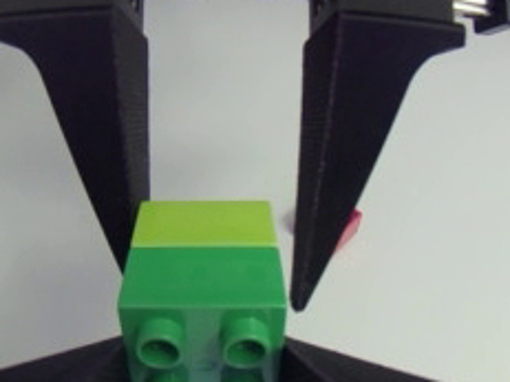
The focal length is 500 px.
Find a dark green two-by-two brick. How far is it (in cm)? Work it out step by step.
Location: (202, 305)
Opposite edges: (120, 308), (285, 308)
Size in pixels = 285 − 120 = 165 px
Real size ≈ 3.3 cm
Distance from the camera = focal length × real size ÷ size in pixels = 500 × 3.3 ÷ 165 = 10.0 cm
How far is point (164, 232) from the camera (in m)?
0.12
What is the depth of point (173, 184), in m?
0.37
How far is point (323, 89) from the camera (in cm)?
11.0
